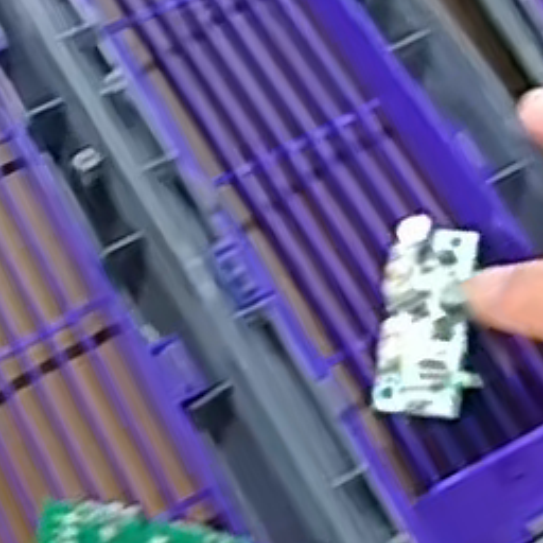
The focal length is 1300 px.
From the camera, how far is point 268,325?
284 mm

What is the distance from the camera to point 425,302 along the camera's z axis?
0.287 meters

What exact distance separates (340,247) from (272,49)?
0.055m

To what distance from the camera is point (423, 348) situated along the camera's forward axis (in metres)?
0.282

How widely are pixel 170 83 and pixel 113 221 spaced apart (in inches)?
1.43

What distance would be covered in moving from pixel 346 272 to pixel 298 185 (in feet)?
0.079

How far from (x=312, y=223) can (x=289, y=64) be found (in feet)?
0.143

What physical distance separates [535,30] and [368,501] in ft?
0.391

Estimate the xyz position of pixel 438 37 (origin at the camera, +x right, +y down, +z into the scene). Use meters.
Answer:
(0.039, -0.055, 0.305)

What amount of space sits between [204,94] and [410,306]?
0.234 feet

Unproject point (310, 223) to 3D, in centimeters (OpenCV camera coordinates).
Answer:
(0.9, -1.1, 29.8)

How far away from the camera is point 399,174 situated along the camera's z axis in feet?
1.005

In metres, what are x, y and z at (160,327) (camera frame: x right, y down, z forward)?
(-0.025, 0.013, 0.297)

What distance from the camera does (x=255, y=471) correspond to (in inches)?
11.12

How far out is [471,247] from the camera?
0.960 ft

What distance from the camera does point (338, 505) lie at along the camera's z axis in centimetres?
25.8

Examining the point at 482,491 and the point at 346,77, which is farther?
the point at 346,77

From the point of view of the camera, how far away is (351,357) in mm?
286

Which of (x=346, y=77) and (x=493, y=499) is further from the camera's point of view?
(x=346, y=77)

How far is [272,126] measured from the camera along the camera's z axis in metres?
0.308
